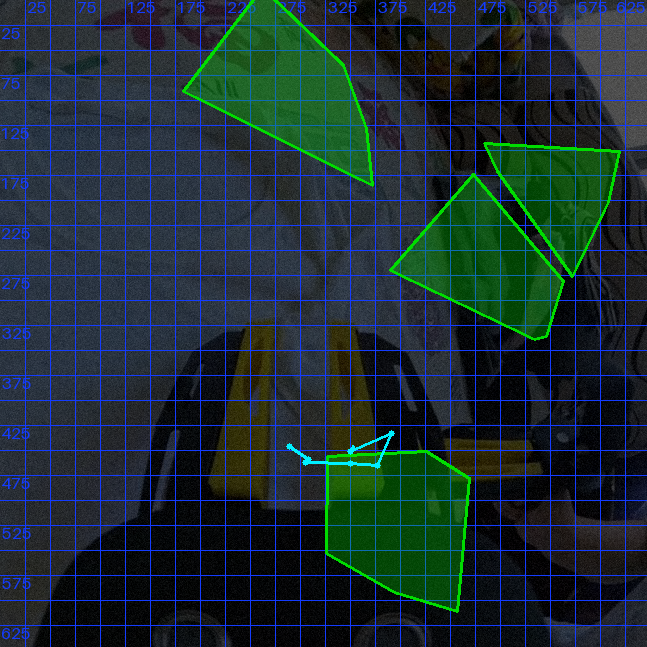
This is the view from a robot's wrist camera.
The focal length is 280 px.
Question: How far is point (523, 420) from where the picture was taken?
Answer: Approx. 19.9 inches

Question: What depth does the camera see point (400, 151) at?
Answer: Approx. 14.0 inches

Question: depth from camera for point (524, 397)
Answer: Approx. 20.1 inches

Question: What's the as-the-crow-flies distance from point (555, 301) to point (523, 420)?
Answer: Approx. 10.8 inches

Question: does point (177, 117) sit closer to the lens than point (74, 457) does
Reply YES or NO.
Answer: NO

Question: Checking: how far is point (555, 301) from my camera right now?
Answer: Approx. 15.0 inches

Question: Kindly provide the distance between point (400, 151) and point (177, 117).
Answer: Approx. 12.6 inches

